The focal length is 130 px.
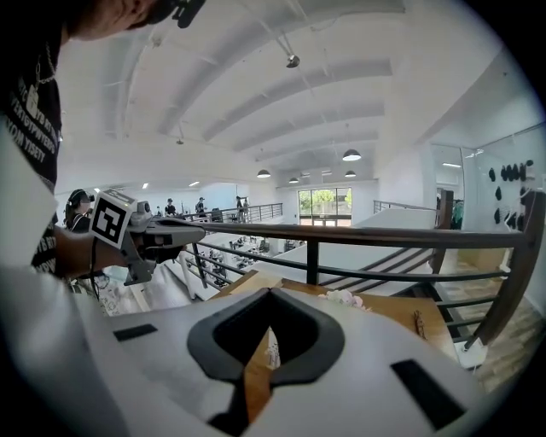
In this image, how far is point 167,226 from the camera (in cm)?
18.7

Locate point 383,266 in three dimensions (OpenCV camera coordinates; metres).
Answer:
(1.668, 0.668, 1.554)

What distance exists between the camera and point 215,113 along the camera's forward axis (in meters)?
2.682

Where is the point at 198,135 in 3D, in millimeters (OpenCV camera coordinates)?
(-2543, -2965, 3533)

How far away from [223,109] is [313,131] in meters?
2.891

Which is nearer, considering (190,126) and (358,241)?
(358,241)

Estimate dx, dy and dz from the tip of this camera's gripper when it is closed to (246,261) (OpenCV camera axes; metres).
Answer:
(-1.231, 1.778, 5.757)

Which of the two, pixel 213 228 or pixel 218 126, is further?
pixel 218 126

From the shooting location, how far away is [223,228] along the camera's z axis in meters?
0.978

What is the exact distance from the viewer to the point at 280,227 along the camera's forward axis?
71.9 cm

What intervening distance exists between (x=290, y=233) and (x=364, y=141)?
17.499 ft

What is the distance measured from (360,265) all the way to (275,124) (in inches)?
173.91

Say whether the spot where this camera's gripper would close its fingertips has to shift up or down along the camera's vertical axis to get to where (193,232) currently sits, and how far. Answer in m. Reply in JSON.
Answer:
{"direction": "up", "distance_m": 0.036}

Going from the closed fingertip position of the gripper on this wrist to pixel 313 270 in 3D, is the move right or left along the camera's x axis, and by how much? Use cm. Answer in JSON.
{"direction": "right", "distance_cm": 22.5}

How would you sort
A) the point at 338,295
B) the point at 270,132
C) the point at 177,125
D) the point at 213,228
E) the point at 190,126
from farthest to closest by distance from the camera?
the point at 270,132
the point at 190,126
the point at 177,125
the point at 213,228
the point at 338,295

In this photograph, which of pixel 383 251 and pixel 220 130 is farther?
pixel 220 130

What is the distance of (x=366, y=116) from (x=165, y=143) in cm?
613.1

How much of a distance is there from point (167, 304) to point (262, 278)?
5.842 ft

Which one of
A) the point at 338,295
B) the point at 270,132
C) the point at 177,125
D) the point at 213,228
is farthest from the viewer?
the point at 270,132

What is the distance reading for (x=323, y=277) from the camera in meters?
2.099

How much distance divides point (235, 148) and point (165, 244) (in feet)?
18.617

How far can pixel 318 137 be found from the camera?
4.148 metres

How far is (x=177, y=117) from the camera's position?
2191 mm

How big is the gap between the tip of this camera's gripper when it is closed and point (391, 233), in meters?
0.599

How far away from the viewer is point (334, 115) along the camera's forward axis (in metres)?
2.919

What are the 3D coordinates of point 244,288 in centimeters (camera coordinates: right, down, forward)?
(-13.5, 30.6, 56.0)

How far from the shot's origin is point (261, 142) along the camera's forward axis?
426.0 cm
